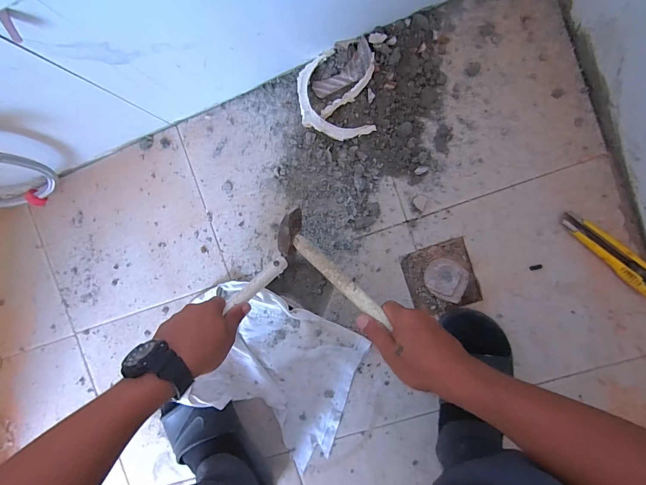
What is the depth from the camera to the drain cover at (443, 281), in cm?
50.3
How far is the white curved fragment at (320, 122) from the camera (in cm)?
50.2
